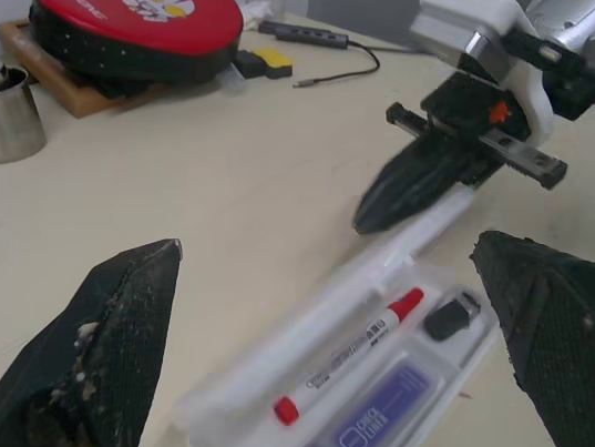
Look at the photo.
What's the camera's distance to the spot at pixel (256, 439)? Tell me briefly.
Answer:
In camera coordinates, the spot at pixel (256, 439) has a depth of 228 mm.
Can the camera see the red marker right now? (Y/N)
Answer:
Y
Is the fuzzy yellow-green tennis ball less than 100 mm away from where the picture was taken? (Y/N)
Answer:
I don't see any fuzzy yellow-green tennis ball in this image.
